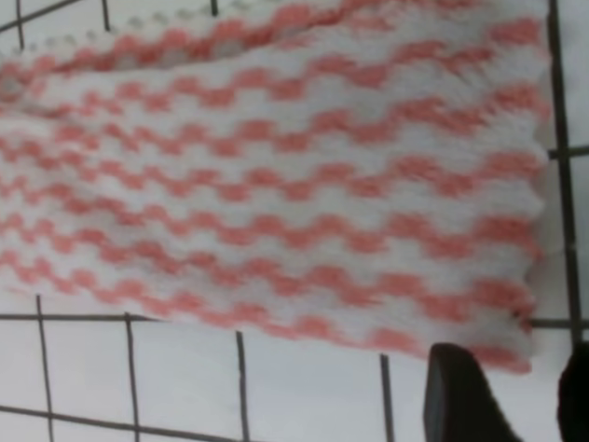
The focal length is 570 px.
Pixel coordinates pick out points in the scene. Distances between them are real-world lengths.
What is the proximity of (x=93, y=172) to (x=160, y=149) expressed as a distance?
0.108 feet

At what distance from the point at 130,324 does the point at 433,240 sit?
11.7 cm

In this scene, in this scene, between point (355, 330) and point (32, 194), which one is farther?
point (32, 194)

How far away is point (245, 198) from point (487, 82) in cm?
7.7

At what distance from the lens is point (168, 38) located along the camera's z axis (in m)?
0.193

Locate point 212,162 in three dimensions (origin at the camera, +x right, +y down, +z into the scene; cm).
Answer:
(-2.6, -1.9, 18.1)

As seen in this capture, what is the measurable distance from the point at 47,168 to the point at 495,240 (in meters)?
0.163

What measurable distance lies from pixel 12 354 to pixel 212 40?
0.159m

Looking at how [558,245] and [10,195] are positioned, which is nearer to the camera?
[558,245]

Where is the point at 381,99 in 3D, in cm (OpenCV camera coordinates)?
(2.4, -3.3, 15.8)

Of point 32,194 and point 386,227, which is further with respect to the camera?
point 32,194

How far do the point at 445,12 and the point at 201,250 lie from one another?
3.92 inches

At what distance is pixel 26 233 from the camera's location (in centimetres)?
21.6

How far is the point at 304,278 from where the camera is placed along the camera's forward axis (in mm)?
168

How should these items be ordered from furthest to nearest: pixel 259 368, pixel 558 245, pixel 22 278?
1. pixel 22 278
2. pixel 259 368
3. pixel 558 245

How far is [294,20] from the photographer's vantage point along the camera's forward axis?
17.1 centimetres

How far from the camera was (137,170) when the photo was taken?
19.6cm

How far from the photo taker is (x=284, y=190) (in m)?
0.172

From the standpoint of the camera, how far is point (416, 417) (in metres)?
0.156

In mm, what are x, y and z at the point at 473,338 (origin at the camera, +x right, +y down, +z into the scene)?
(45, 30, 145)

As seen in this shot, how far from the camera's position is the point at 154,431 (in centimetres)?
20.2

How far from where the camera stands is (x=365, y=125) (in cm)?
16.0

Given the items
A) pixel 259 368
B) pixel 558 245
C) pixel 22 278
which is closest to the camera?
pixel 558 245
